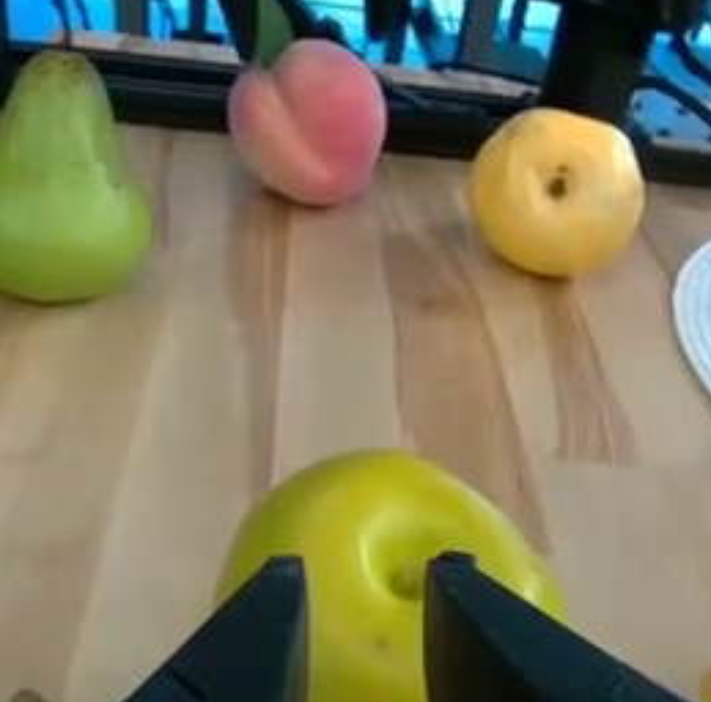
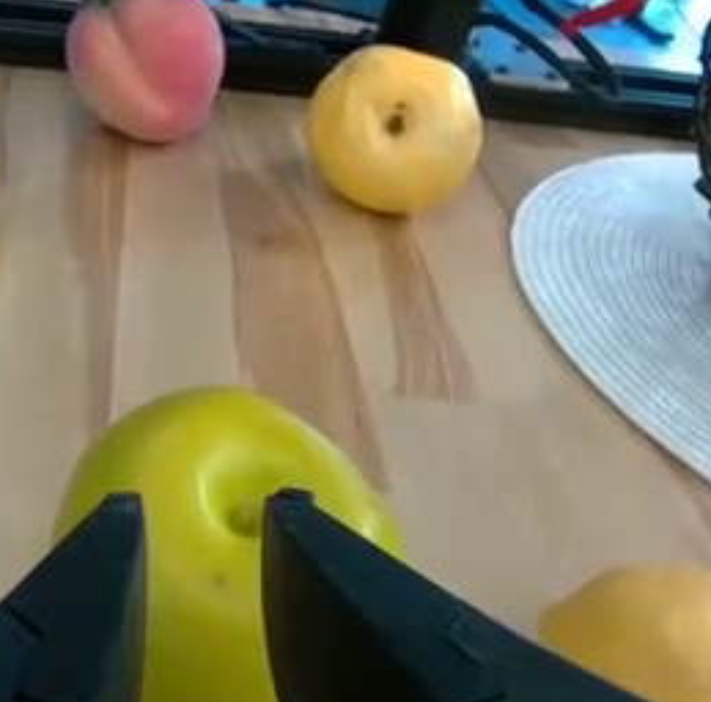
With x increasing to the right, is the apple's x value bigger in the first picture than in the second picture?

yes

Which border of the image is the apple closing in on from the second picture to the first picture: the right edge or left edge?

right edge

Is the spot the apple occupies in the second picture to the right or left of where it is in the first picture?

left

